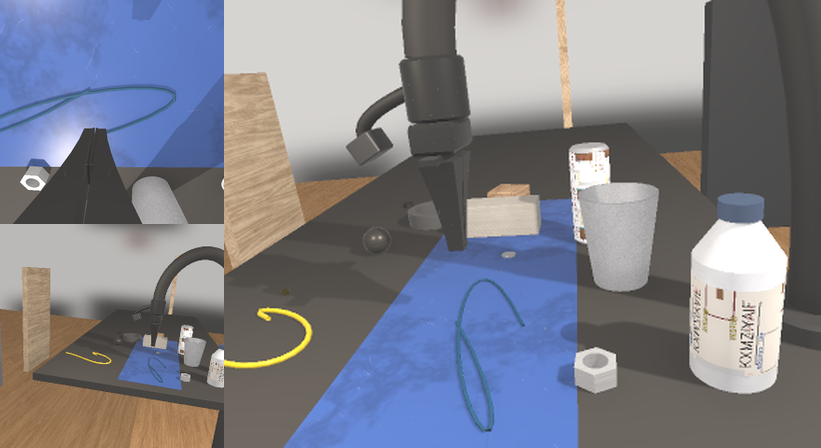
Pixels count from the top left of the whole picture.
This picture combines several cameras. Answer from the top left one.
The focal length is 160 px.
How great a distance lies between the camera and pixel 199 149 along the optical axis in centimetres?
21.8

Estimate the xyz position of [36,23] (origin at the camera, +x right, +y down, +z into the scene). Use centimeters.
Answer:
(-7.2, -8.4, 15.0)

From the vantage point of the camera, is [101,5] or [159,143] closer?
[101,5]

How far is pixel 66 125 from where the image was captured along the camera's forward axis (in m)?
0.203

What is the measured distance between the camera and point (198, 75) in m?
0.170

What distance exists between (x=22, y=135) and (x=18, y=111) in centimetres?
3.9

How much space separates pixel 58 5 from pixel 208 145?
24.0 centimetres

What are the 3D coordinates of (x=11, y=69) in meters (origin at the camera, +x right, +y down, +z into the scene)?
(-0.109, -0.046, 0.170)

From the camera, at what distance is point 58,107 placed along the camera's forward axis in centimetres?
18.7

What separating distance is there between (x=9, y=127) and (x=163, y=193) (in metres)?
0.223

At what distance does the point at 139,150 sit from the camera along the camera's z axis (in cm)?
22.1

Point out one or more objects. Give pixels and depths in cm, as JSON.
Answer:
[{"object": "nut", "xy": [36, 174], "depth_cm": 22.5}, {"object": "cup", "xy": [156, 202], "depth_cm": 20.3}]

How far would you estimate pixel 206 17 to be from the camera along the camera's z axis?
0.145 m

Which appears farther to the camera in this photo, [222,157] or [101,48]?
[222,157]

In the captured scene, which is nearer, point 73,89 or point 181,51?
point 181,51

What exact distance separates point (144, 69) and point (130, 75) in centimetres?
1.6

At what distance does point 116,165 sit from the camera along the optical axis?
0.771 feet

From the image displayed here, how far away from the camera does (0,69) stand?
17.0 cm
